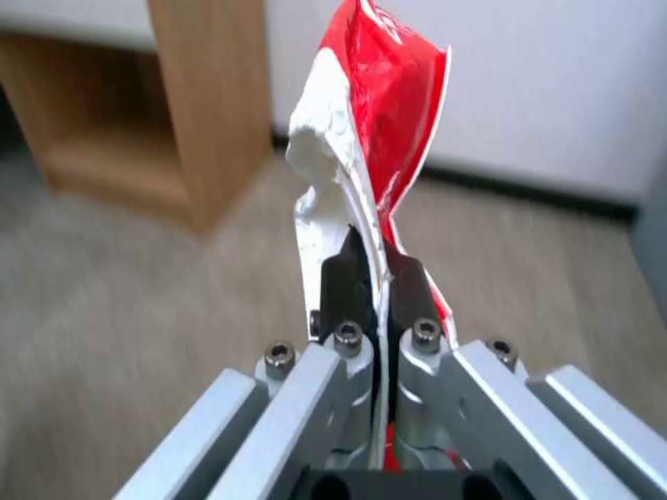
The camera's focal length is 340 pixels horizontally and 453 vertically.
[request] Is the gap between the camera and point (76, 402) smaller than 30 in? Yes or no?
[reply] Yes.
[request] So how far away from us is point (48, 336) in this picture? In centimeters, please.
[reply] Its depth is about 55.2 cm.
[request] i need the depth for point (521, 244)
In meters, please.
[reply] The camera is 0.750 m from point (521, 244).
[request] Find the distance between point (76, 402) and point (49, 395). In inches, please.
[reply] It comes to 1.7 in.
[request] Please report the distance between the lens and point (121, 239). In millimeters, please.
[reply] Point (121, 239) sits about 717 mm away.
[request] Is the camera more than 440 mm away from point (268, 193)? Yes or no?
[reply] Yes.
